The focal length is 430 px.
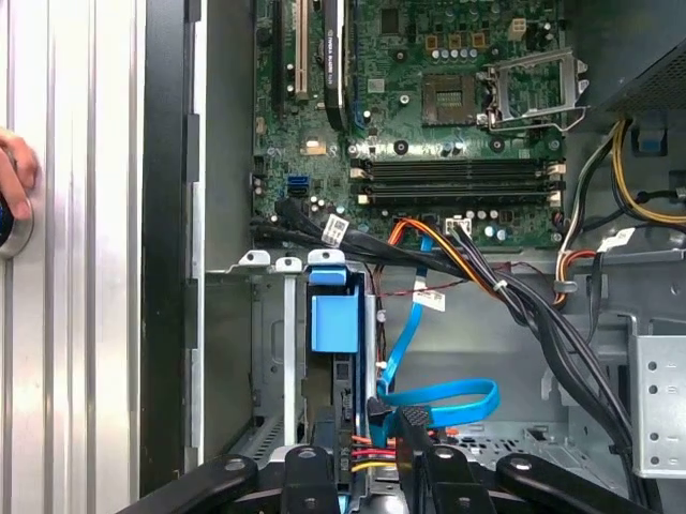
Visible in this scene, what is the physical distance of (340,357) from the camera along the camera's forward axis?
20.2 cm

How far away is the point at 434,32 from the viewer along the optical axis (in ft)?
1.11

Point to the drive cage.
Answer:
(281, 354)

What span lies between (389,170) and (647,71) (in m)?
0.17

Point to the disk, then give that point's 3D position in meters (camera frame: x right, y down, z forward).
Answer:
(334, 322), at (-0.003, 0.028, 0.198)

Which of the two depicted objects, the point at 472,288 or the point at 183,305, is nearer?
the point at 183,305

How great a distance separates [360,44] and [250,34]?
9.0 centimetres

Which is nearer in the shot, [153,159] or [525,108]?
[153,159]

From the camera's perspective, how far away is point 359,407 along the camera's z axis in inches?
8.06

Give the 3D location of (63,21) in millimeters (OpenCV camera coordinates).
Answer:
(-257, -223, 391)

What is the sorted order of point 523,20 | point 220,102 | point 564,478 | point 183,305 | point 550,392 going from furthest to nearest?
1. point 523,20
2. point 550,392
3. point 220,102
4. point 183,305
5. point 564,478

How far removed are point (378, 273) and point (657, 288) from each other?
0.16 metres

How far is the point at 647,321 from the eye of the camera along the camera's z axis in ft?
0.74

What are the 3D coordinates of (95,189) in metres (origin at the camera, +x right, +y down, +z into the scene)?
(-0.221, -0.066, 0.381)

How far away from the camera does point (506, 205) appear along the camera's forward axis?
0.33 m

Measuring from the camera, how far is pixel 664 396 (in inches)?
7.08

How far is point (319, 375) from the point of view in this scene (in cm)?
20.3

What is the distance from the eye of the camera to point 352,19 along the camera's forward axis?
0.33m

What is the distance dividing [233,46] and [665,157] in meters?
0.34
